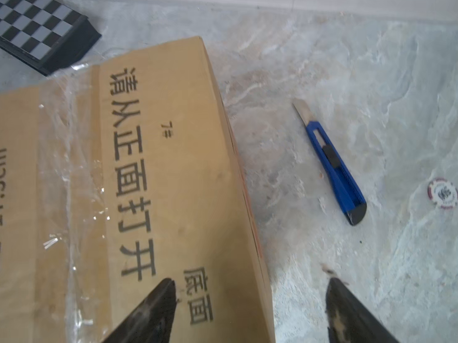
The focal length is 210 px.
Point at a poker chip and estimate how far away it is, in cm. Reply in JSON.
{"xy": [442, 192], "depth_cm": 30.2}
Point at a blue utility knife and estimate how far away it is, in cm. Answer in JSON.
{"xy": [349, 196], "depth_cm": 29.6}
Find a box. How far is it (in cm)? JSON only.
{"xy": [105, 197], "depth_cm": 13.8}
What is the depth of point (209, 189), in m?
0.137
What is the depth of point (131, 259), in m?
0.127
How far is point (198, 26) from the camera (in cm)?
41.9
